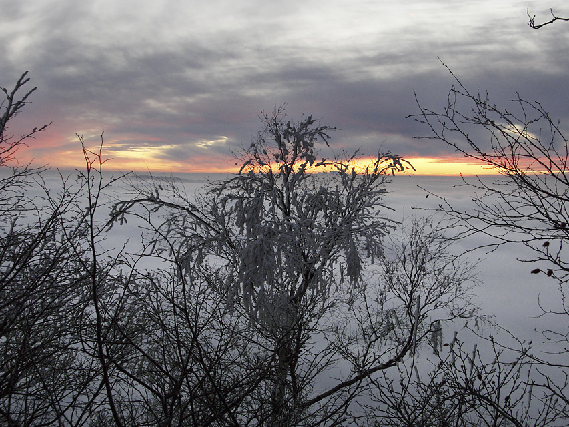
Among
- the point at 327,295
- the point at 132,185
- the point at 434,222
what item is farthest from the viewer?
the point at 434,222

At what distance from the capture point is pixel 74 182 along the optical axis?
17.6 feet

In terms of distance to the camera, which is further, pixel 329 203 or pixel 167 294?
pixel 329 203

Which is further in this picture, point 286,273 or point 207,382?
point 286,273

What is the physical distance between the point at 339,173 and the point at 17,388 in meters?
11.6

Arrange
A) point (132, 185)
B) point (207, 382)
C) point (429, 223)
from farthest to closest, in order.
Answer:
1. point (429, 223)
2. point (132, 185)
3. point (207, 382)

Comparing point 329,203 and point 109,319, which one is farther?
point 329,203

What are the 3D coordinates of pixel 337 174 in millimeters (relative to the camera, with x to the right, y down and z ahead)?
(1855, -1349, 14305)

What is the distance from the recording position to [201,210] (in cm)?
1296

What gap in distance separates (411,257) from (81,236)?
36.0 feet

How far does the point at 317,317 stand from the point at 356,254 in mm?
4969

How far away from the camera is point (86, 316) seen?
13.2 ft

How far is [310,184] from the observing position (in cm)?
1659

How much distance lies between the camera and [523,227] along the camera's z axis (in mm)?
2987

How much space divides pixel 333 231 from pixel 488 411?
8342 mm

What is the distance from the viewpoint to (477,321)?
506 inches

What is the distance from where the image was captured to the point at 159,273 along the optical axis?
695cm

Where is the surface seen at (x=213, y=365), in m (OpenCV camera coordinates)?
(-0.59, 1.25, 3.44)

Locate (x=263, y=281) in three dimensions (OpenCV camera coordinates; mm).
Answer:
(-511, 1696, 10401)

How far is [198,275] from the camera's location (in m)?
10.3

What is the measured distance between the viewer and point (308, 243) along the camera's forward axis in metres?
11.3

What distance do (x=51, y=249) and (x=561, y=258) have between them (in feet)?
19.1

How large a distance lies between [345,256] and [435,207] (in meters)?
8.87
